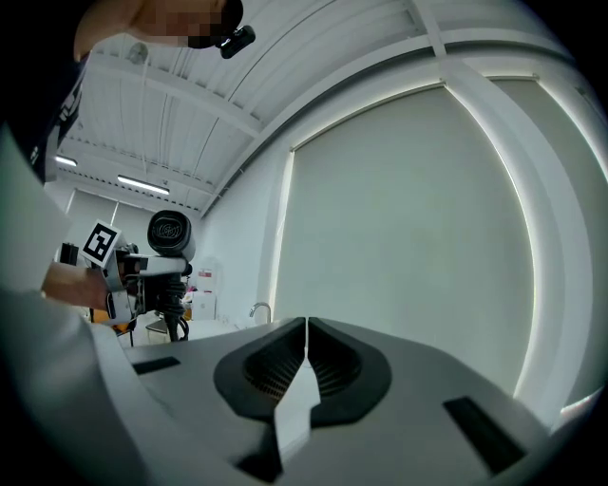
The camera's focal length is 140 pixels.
is the faucet further away than 50 cm from cam
Not visible? Then just say 'null'.
Yes.

How much distance separates the camera from the point at (x=189, y=169)? Answer in cm. Just the number.
209.7

how far between the point at (x=283, y=306) and the point at (x=401, y=143)
Answer in cm. Just the number.
140.1

